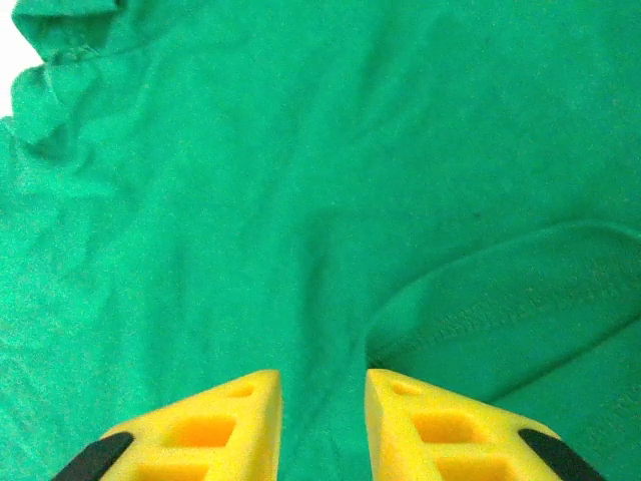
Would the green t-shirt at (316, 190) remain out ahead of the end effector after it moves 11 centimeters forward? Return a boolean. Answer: false
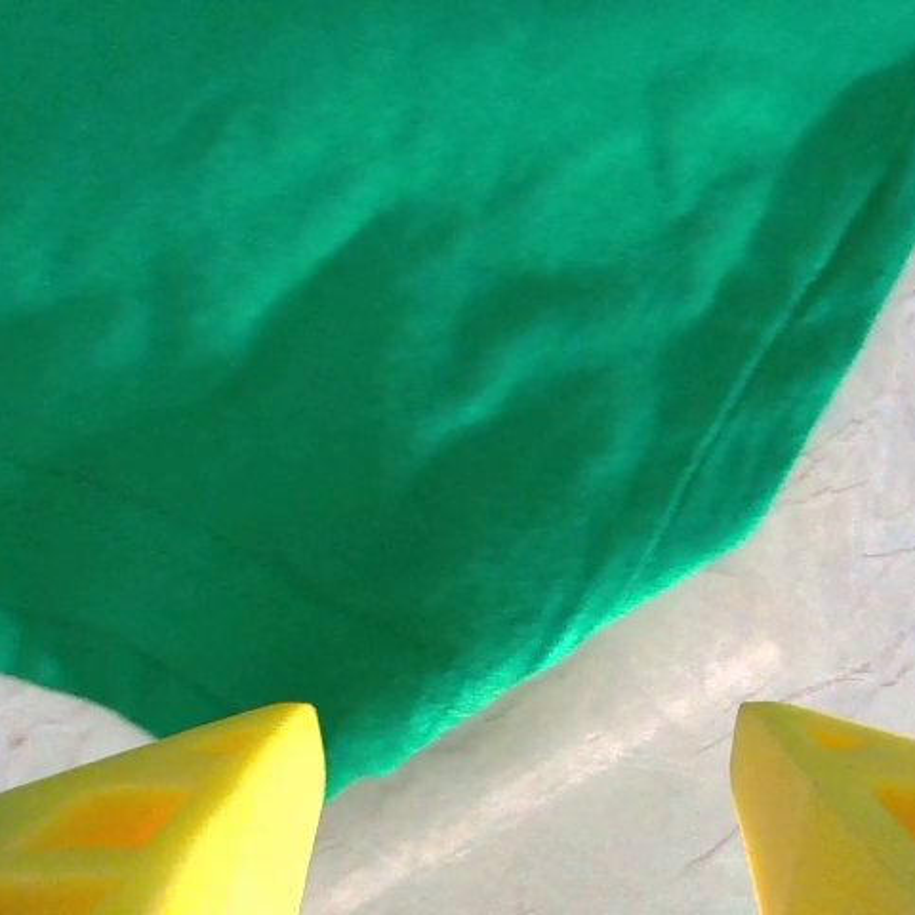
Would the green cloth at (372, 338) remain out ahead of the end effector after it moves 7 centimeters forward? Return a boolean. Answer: false
